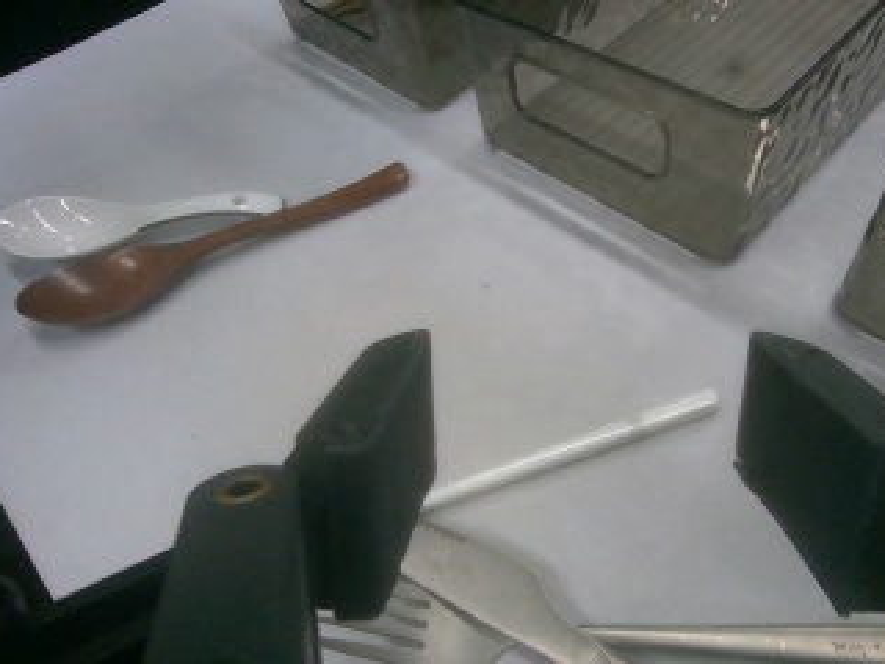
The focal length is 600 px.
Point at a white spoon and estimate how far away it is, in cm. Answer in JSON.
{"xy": [56, 228], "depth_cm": 29.2}
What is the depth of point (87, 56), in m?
0.414
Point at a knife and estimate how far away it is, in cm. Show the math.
Pixel: (482, 582)
Edges: (500, 629), (531, 570)
Apparent size = sqrt((531 - 500)**2 + (629 - 570)**2) = 67 px
Physical size ~ 1.9 cm
Depth = focal length * physical size / apparent size = 600 * 1.9 / 67 = 17.0 cm
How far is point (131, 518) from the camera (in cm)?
21.9
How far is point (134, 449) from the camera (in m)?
0.235
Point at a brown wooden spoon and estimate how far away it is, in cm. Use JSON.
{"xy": [103, 286], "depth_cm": 26.4}
